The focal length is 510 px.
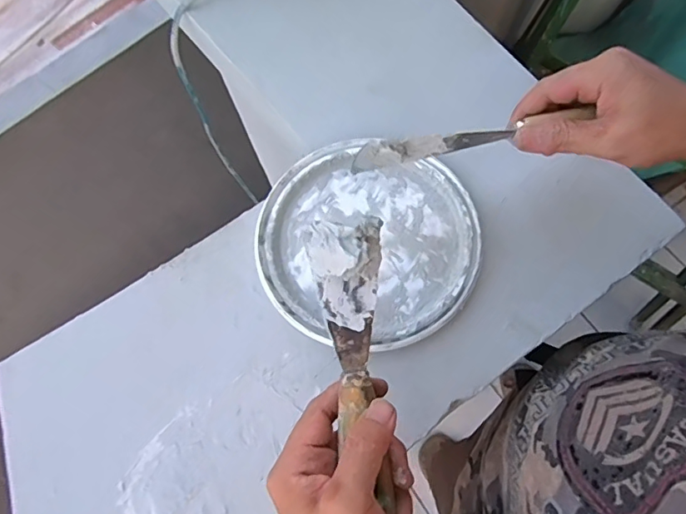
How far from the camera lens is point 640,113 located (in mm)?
300

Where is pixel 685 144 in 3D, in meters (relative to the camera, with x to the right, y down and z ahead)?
(0.211, -0.069, 0.302)

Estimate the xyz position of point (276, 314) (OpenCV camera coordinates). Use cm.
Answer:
(-5.1, 4.5, 40.3)

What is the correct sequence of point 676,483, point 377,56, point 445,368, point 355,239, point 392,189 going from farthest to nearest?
point 377,56, point 392,189, point 445,368, point 355,239, point 676,483

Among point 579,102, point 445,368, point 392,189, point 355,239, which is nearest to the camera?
point 355,239

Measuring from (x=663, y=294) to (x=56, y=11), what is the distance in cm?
247.6

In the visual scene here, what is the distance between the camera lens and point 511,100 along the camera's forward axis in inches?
18.68

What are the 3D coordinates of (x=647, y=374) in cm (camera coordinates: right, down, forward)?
(18.4, 7.1, 29.8)

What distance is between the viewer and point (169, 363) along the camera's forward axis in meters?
0.40

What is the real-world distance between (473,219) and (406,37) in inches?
8.26

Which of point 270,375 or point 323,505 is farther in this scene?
point 270,375

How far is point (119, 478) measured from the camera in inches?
14.71

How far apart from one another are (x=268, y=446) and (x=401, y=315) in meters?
0.14

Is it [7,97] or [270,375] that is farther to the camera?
[7,97]

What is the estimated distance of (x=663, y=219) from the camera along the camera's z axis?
16.07 inches

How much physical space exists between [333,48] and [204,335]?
30.1 centimetres

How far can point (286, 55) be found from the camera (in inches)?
19.94

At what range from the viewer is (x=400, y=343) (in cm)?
37.9

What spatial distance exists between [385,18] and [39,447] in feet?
1.54

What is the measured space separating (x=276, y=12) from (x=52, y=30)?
2127mm

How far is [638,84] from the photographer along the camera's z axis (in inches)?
11.80

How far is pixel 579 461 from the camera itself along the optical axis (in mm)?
280

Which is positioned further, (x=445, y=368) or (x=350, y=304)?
(x=445, y=368)
